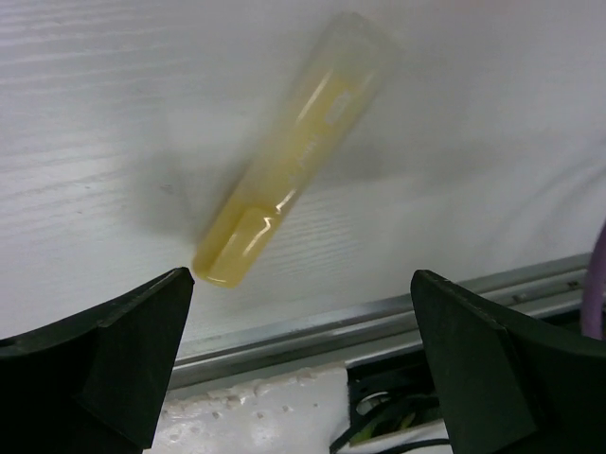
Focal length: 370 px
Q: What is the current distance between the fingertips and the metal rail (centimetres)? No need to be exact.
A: 9 cm
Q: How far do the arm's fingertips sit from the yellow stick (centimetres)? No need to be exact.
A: 5 cm
